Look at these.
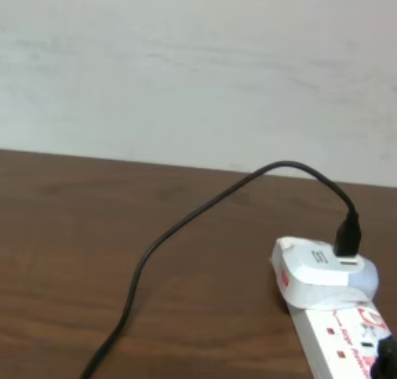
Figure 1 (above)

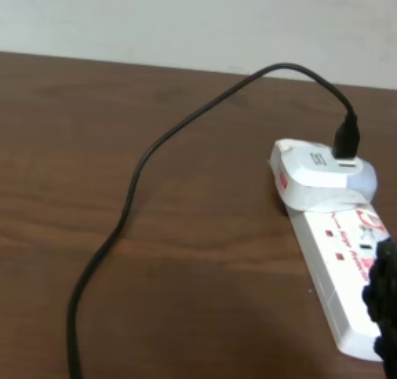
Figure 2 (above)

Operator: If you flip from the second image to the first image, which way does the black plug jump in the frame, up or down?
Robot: down
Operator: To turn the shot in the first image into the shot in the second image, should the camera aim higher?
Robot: no
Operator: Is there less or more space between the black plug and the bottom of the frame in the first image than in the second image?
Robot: less
